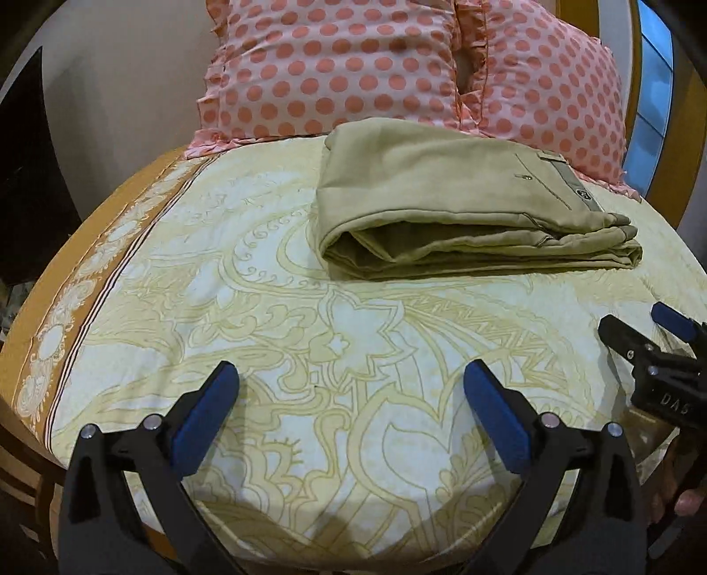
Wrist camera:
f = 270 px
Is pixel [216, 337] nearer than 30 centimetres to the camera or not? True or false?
true
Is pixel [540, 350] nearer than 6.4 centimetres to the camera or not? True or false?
false
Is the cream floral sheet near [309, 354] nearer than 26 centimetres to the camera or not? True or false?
true
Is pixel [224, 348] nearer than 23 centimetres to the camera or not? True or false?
true
